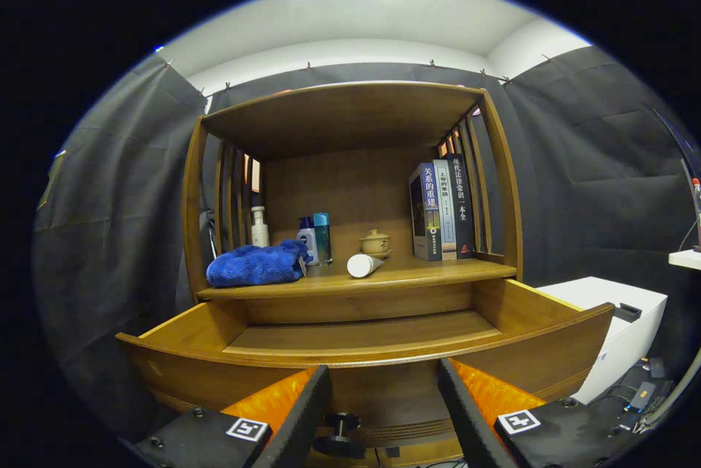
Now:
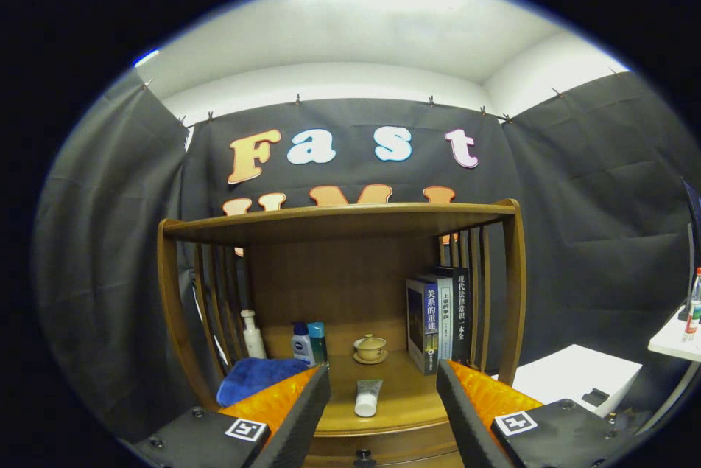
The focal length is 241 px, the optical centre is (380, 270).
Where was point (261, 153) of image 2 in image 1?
hidden
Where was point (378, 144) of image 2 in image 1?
hidden
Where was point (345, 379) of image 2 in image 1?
hidden
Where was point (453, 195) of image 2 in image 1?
hidden
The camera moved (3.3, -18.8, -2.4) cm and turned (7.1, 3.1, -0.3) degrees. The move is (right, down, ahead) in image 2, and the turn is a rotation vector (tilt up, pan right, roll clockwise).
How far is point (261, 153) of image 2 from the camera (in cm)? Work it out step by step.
In image 1: hidden, so can't triangulate
Depth by eye ≈ 95.1 cm
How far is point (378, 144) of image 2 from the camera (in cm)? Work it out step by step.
In image 1: hidden, so can't triangulate
Depth by eye ≈ 103.7 cm
